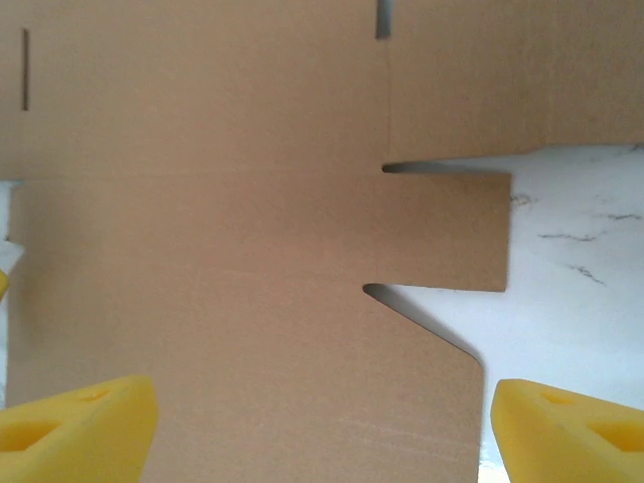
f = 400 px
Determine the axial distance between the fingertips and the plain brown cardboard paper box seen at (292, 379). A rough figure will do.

About 0.08 m along the axis.

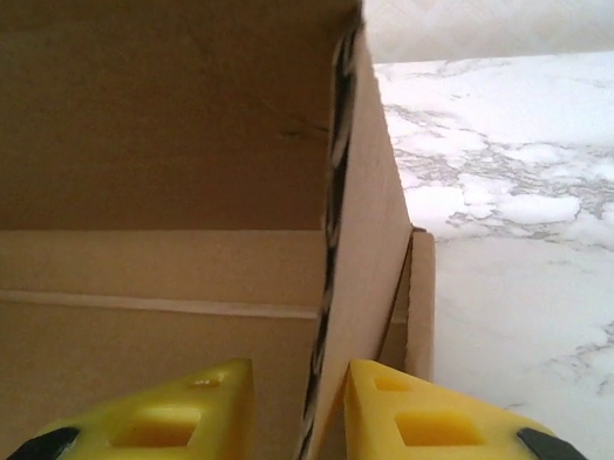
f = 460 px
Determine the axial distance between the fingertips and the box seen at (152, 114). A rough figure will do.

About 0.04 m along the axis.

